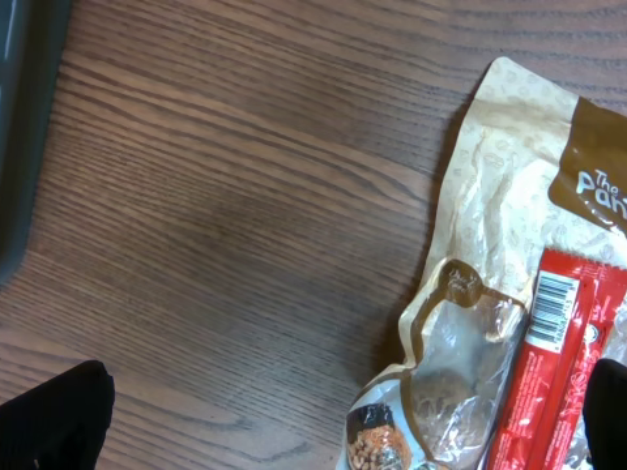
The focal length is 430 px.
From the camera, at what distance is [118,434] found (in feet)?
0.854

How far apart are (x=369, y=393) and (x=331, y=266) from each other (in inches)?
2.60

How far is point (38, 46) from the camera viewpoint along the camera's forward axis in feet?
0.692

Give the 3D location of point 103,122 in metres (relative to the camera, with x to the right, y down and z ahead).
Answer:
(-0.113, -0.061, 0.235)

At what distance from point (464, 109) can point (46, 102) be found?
0.217 metres

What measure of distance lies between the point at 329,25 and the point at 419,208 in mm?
101

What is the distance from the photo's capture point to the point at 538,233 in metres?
0.179

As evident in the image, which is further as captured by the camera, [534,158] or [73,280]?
[73,280]

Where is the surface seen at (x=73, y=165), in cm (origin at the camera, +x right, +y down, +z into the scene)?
(-13.2, -3.9, 24.1)

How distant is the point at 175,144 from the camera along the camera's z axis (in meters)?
0.230

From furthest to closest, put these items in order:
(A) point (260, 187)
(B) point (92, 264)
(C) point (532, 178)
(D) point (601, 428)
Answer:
1. (B) point (92, 264)
2. (A) point (260, 187)
3. (C) point (532, 178)
4. (D) point (601, 428)

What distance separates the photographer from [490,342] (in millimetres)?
189

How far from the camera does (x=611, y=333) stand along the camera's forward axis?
0.587 ft

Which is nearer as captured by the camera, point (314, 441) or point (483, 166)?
point (483, 166)

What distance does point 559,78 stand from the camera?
0.195 metres

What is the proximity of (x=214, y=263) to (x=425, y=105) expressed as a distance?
5.43 inches

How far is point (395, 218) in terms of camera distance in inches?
8.52

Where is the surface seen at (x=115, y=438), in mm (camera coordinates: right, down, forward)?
(-119, 123, 261)

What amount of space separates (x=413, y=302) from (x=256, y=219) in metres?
0.092

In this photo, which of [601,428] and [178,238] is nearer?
[601,428]

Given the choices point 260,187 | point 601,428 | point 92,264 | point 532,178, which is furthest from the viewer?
point 92,264

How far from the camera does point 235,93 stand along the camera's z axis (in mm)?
221

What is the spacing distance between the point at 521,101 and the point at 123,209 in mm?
215
